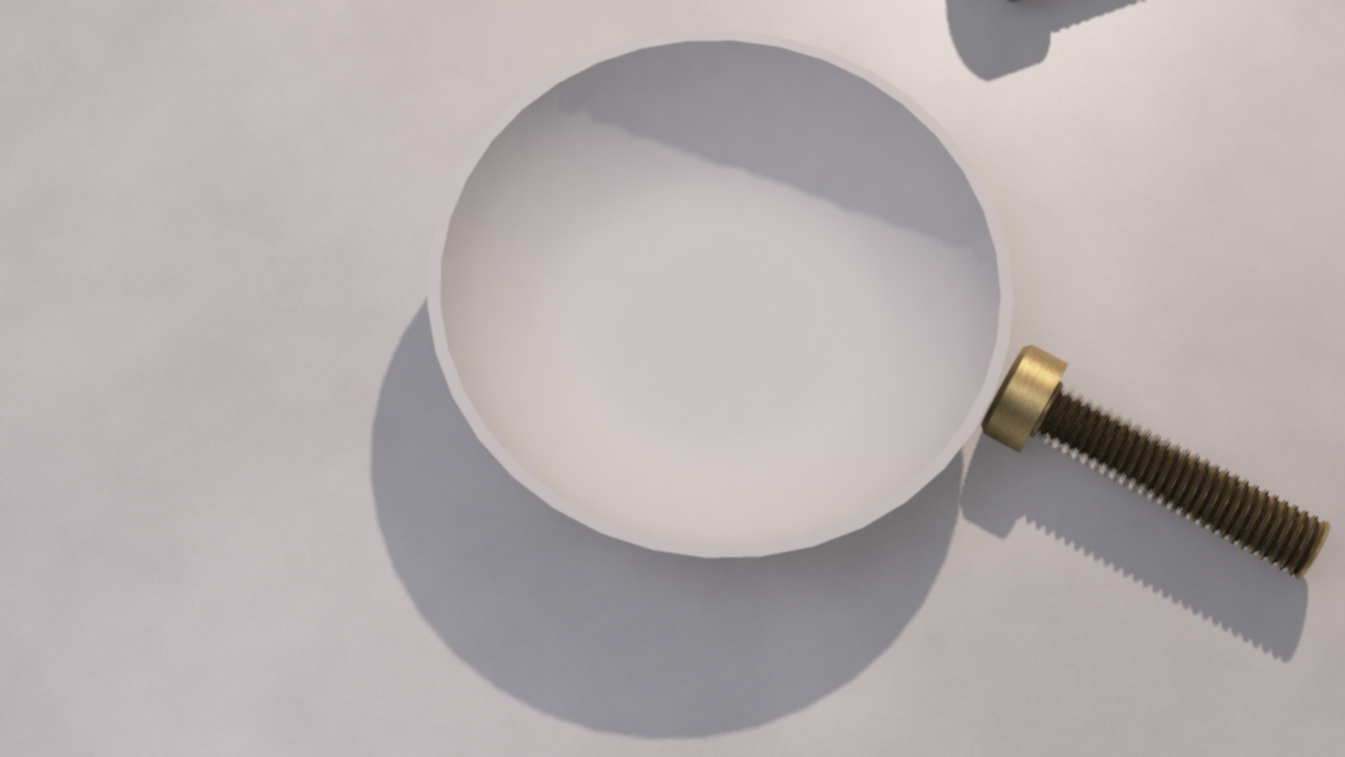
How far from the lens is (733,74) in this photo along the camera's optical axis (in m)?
0.498

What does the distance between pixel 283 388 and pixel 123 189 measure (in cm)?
7.2

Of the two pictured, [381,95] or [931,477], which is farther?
[381,95]

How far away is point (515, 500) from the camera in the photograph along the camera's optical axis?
475 mm

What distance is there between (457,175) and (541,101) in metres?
0.030

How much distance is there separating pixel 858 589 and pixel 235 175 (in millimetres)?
194

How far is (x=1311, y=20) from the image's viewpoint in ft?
1.757

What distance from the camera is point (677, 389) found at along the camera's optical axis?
1.585 feet

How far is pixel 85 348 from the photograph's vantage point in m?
0.488

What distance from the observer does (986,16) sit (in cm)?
53.3

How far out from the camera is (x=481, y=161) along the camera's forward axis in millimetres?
477

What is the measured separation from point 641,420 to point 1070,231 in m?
0.125

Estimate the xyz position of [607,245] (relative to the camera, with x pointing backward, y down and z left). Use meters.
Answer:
(-0.498, -0.034, 0.017)

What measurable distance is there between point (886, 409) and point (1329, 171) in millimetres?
143

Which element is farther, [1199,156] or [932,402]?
[1199,156]

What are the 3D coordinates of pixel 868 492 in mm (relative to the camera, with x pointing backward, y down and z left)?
(-456, 27, -46)

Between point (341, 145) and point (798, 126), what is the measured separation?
0.394 feet

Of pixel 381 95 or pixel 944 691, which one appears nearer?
pixel 944 691

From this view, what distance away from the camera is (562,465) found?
0.462 meters

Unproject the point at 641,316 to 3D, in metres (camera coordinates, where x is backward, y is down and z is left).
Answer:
(-0.491, -0.016, 0.008)

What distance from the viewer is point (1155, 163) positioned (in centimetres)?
51.6
